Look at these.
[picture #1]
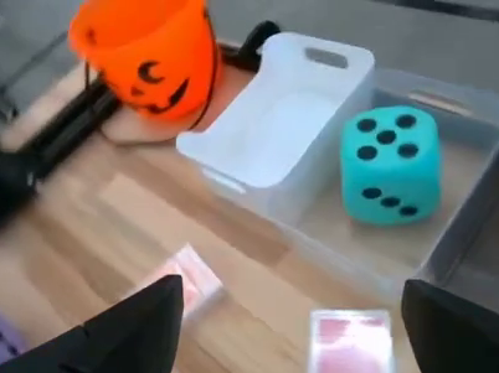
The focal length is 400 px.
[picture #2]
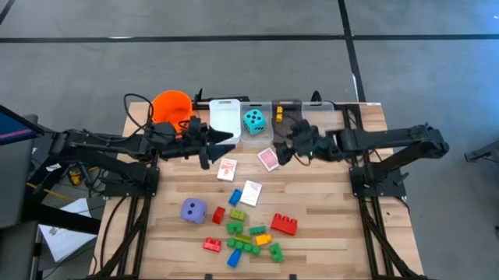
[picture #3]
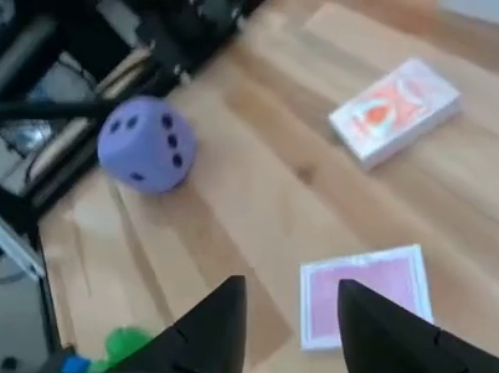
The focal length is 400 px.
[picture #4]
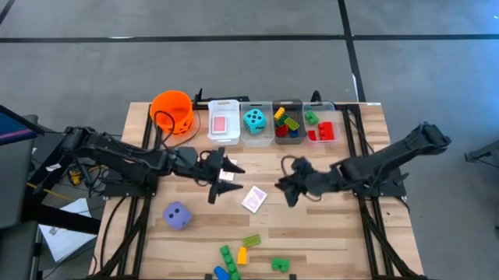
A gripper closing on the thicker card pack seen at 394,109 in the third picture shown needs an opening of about 9.4 cm.
